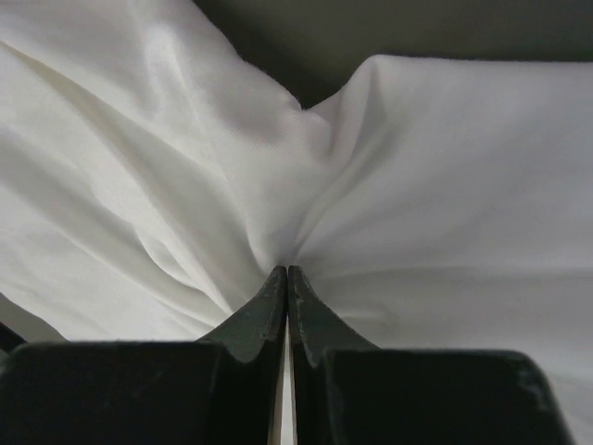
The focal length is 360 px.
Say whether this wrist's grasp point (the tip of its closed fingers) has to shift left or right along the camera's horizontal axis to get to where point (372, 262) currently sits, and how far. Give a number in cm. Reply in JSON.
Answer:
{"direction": "right", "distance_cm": 3.1}

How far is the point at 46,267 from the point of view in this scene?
0.738 feet

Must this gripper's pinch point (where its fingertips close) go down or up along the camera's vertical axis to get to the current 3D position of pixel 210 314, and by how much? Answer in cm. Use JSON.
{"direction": "down", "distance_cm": 2.2}

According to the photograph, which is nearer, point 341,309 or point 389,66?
point 389,66

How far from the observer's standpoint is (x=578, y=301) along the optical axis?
0.113 metres

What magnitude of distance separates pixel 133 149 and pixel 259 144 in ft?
0.196

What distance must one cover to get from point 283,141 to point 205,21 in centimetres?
4.6

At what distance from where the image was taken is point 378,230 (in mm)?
122

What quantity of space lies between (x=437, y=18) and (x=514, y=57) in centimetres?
2.3

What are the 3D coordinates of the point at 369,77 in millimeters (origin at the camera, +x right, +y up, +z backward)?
(21, 43, -104)

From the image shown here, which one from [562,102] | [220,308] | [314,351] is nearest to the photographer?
[314,351]

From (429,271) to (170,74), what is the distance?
0.357 feet

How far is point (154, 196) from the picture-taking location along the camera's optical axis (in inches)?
5.64

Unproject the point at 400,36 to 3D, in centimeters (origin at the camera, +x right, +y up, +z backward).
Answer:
(3.0, 5.4, -10.3)

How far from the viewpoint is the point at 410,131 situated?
0.347 feet

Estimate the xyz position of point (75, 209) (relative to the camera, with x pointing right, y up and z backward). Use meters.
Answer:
(-0.112, 0.008, -0.182)

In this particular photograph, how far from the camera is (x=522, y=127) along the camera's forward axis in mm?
97

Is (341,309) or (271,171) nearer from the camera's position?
(271,171)

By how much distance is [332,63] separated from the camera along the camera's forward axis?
11.3cm

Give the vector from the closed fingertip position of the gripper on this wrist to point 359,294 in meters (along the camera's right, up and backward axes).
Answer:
(0.028, -0.006, 0.009)

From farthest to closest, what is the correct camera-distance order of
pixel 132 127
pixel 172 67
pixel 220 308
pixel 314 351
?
pixel 220 308 > pixel 132 127 > pixel 172 67 > pixel 314 351

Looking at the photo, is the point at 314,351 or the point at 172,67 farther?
the point at 172,67

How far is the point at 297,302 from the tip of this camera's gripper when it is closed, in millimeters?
46

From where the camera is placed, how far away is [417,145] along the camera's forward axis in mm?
107

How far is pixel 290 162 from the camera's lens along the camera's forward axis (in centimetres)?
11.4

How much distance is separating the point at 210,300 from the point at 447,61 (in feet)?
0.436

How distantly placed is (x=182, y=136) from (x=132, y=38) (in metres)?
0.035
